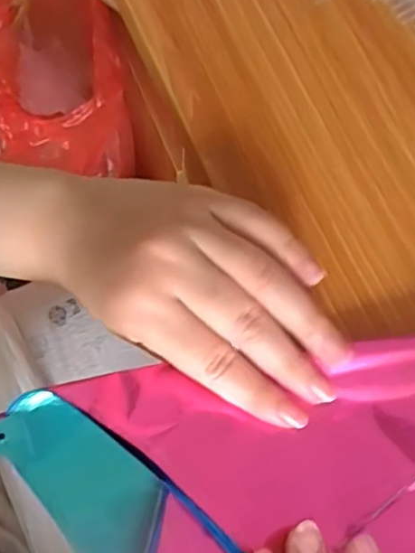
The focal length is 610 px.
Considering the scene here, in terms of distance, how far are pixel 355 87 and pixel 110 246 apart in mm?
160

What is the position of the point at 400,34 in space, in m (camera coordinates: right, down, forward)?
(0.107, -0.134, 0.335)

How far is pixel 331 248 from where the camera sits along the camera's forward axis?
0.954ft

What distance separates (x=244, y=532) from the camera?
0.245m

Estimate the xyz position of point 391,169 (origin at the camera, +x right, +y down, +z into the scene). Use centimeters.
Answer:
(9.2, -5.4, 30.4)

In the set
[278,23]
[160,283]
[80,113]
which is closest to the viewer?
[160,283]

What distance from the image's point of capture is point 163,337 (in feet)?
0.801

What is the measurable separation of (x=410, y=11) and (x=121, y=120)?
26.5 cm

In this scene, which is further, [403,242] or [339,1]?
[339,1]

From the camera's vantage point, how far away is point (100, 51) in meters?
0.512

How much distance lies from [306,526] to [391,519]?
0.040 m

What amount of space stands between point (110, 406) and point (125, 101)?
13.54 inches

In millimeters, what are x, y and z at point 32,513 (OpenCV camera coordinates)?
(-123, 167, 428)

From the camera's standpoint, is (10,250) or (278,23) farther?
(278,23)

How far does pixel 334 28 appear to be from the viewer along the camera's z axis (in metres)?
0.336

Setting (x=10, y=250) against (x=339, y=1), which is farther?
(x=339, y=1)

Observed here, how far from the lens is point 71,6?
22.53 inches

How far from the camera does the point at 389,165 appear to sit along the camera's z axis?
1.002 ft

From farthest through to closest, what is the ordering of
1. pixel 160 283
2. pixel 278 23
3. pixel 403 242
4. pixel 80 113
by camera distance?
pixel 80 113
pixel 278 23
pixel 403 242
pixel 160 283

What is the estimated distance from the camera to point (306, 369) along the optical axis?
0.824 feet

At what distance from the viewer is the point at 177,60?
1.066ft

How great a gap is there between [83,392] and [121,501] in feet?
0.154

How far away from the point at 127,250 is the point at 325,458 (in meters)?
0.120
